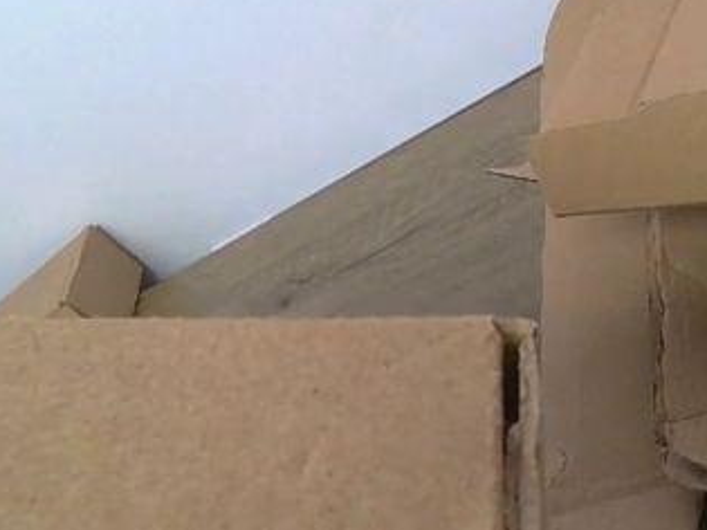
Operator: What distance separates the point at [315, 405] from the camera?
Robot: 2.9 inches
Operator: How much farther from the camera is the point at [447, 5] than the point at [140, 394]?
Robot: 16.6 inches
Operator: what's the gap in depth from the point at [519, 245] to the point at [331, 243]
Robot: 5.1 inches
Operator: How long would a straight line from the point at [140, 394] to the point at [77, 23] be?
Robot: 20.4 inches
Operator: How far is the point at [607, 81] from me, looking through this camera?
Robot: 12.6 inches
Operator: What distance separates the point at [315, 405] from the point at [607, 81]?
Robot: 10.9 inches
